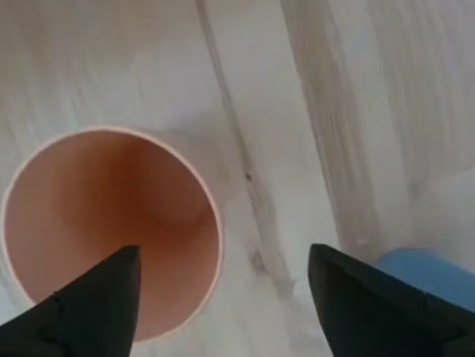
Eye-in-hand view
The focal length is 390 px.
(1) With a horizontal ruler's zero at the left edge of the photo, which has the larger reading, the blue cup near x=415, y=266 or the orange cup near x=110, y=188?
Solution: the blue cup
(2) Trimming the image from the bottom edge upward, which of the orange cup near x=110, y=188 or the blue cup near x=415, y=266 stays visible longer?
Solution: the orange cup
(3) If someone behind the camera can't find the orange cup near x=110, y=188, should I say check to the left or right of the blue cup near x=415, y=266?
Solution: left
